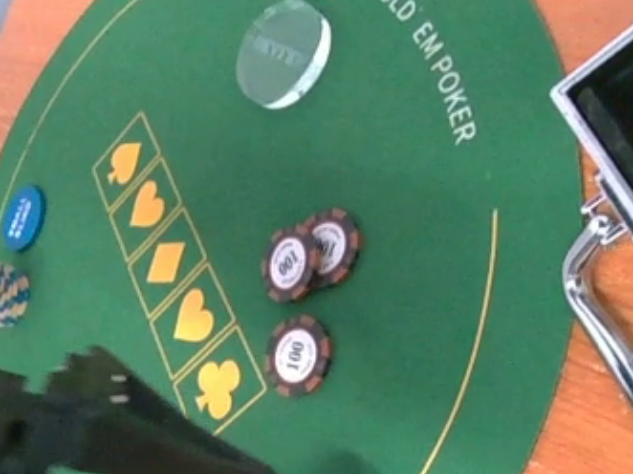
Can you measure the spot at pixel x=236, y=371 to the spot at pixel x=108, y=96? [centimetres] Best guess: 24 cm.
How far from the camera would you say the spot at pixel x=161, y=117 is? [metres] About 0.49 m.
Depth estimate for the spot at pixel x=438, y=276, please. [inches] 13 in from the camera.
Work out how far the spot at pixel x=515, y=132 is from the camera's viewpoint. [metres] Maybe 0.33 m.
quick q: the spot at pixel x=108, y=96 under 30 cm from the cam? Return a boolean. false
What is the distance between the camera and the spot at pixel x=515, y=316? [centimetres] Depth: 30 cm.
